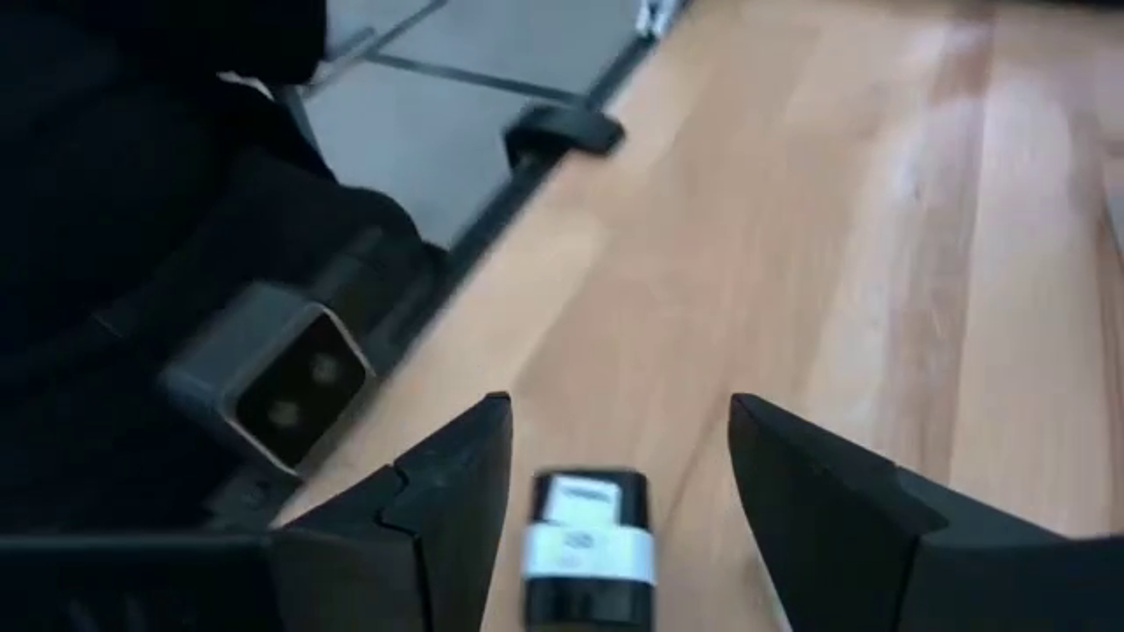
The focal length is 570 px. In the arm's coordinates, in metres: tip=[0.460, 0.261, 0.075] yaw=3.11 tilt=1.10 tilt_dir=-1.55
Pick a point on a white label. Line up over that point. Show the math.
White label: at (568, 552)
Where the gripper would land: (625, 510)
Gap right in the image: about -0.015 m
Gap up in the image: about -0.009 m
Image right, in the arm's axes = (cos(yaw), sin(yaw)) = (cos(3.11), sin(3.11)) = (-1.000, 0.032)
Image up, in the arm's axes = (-sin(yaw), cos(yaw)) = (-0.032, -1.000)
Move = gap right * image right + gap up * image up = -0.015 * (-1.000, 0.032) + (-0.009) * (-0.032, -1.000) = (0.015, 0.009) m
New position = tip + move = (0.460, 0.261) + (0.015, 0.009) = (0.475, 0.270) m
Distance to move = sqrt(0.015^2 + 0.009^2) = 0.017 m
Lined up before the move (within 0.02 m)? 0.017 < 0.02, so yes
